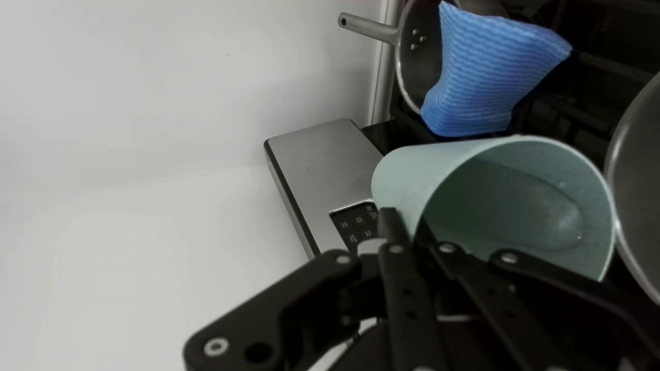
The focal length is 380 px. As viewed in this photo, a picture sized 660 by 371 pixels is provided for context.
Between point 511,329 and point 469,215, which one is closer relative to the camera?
point 511,329

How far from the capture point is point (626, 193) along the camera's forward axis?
26.8 cm

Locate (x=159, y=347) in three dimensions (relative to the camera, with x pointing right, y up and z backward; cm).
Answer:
(-22.6, -20.9, -49.4)

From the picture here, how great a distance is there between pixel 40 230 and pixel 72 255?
0.365 feet

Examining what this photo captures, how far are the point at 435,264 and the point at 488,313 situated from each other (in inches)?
1.27

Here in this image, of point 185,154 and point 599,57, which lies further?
point 185,154

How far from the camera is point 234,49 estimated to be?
2.267 ft

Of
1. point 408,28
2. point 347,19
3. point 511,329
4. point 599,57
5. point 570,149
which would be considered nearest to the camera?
point 511,329

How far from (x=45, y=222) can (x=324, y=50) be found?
610 millimetres

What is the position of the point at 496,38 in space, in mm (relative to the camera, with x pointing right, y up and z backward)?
(162, 147, -373)

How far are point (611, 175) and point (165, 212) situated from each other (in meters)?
0.670

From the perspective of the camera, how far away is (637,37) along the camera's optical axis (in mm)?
339

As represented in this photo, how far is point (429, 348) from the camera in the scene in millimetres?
75

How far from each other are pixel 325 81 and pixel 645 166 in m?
0.610

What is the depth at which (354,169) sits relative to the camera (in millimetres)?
614

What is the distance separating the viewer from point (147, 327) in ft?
1.697

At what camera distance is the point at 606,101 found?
1.257 feet

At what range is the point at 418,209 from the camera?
14.4 centimetres

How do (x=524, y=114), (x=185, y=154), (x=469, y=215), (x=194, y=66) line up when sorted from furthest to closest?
1. (x=185, y=154)
2. (x=194, y=66)
3. (x=524, y=114)
4. (x=469, y=215)

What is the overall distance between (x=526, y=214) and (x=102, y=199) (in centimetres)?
77.1

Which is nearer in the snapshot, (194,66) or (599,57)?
(599,57)

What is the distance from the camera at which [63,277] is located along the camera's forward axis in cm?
58.8

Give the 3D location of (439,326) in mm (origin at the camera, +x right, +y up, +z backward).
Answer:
(24, -31, -84)
